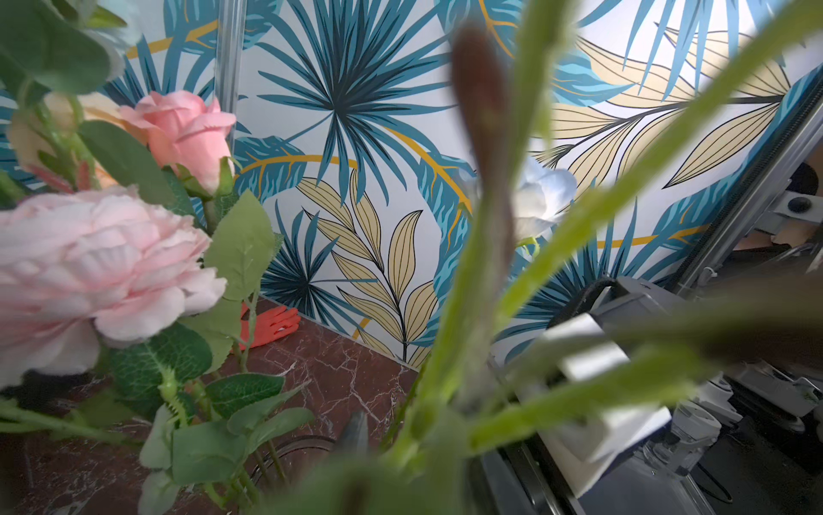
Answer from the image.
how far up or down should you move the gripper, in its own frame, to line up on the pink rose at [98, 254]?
Up: 1.8 inches.

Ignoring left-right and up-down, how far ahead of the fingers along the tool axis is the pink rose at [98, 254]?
1.0 inches.

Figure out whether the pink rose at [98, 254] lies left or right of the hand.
Left.

